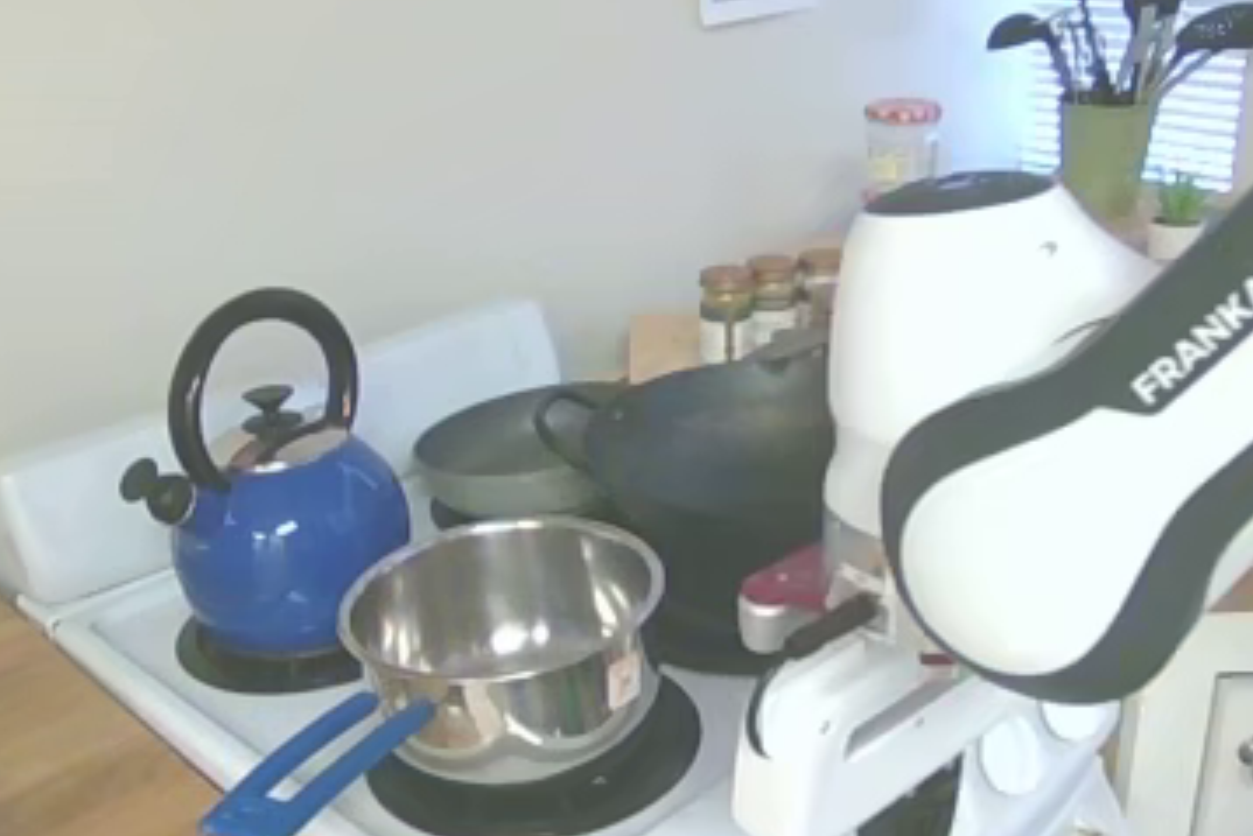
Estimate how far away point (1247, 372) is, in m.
0.344
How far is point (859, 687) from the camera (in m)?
0.526
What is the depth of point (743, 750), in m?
0.538
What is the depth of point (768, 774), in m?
0.529
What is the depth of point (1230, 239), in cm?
34.2
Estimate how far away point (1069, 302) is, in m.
0.470
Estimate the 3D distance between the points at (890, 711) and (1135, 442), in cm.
21.9
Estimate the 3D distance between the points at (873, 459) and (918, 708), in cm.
11.5
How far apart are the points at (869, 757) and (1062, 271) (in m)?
0.207
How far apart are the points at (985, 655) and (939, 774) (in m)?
0.219
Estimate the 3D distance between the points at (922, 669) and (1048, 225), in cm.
18.8
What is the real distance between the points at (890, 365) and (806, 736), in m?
0.143
